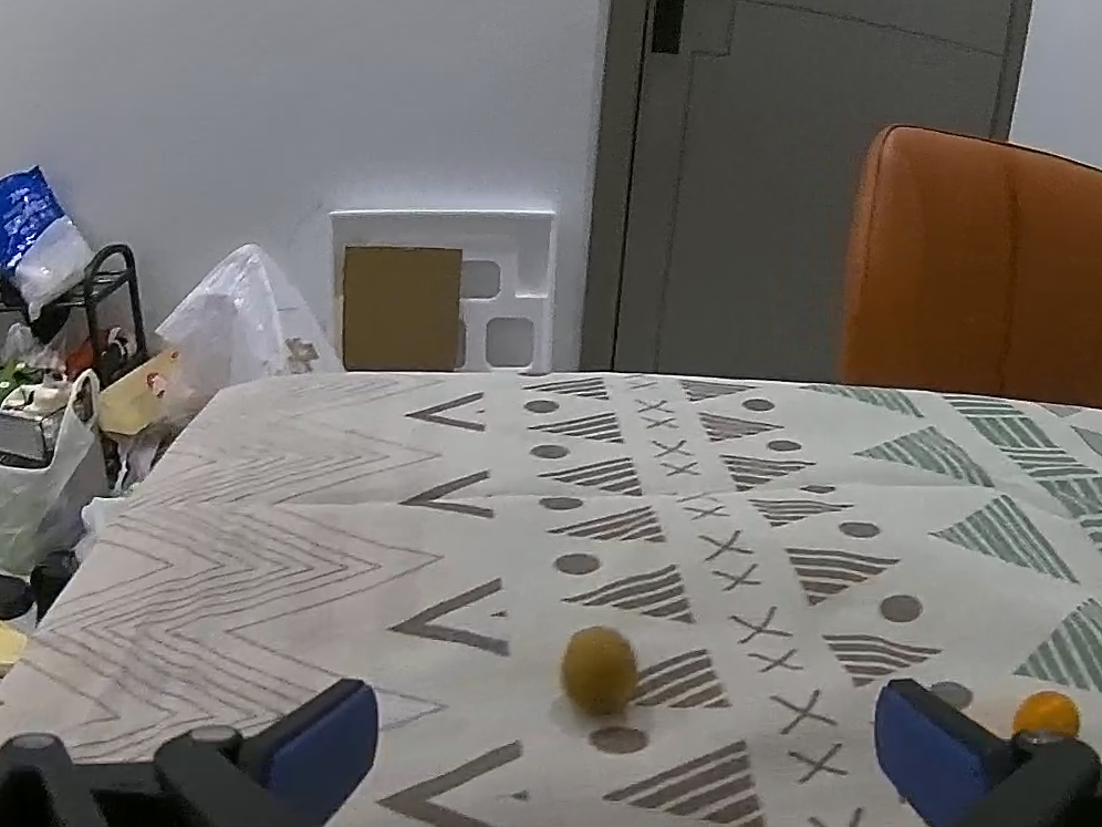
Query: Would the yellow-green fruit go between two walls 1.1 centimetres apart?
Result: No
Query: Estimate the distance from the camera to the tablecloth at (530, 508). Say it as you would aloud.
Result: Thirty-six centimetres
